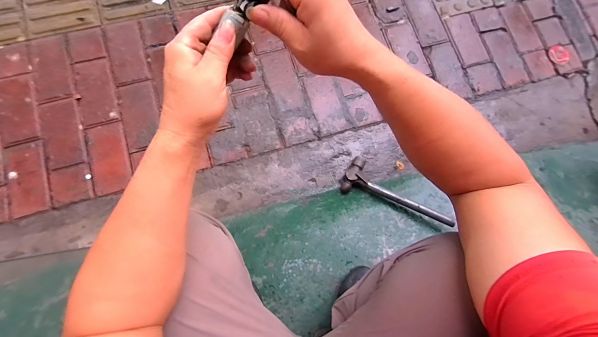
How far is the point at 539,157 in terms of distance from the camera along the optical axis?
0.934m

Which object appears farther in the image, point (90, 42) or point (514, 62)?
point (514, 62)

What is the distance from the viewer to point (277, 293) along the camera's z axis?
69.9 centimetres

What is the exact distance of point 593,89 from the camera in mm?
1051

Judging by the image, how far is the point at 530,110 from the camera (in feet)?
3.236

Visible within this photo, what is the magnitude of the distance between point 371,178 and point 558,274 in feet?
2.133

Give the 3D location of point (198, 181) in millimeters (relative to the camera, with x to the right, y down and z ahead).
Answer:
(-318, 42, 837)

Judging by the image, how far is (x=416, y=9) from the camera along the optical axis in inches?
39.90

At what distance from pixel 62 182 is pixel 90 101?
27.0 cm

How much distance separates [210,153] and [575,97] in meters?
1.390

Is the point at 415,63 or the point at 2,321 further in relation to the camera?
the point at 415,63

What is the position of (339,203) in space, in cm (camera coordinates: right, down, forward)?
(12.6, 10.9, 81.5)

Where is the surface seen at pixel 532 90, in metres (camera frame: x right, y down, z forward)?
(0.886, -0.295, 1.005)

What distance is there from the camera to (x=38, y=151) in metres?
0.829

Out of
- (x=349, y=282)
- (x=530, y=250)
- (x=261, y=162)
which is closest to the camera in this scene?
(x=530, y=250)

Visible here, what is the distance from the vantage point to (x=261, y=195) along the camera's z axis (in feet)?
2.718

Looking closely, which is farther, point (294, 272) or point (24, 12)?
point (24, 12)

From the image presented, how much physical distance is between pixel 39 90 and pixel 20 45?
18.7 cm

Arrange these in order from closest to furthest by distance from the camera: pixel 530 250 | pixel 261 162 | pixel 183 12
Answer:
pixel 530 250, pixel 261 162, pixel 183 12

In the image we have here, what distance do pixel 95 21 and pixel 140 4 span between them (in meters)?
0.164

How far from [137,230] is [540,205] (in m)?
0.401

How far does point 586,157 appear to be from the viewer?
945mm

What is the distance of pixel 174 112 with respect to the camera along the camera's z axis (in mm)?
252
